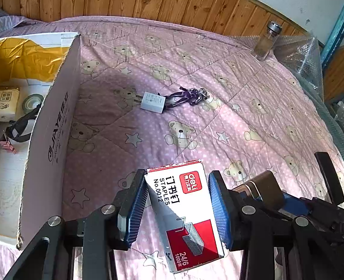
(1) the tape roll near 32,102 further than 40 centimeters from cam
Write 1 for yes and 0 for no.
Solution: 0
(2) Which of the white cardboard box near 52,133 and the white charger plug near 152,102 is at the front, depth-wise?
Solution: the white cardboard box
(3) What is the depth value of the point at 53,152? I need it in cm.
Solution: 18.2 centimeters
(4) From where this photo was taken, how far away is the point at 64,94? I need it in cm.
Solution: 20.9 centimeters
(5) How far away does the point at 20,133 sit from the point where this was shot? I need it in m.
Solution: 0.216 meters
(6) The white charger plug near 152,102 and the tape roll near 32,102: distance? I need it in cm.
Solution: 23.5 centimeters
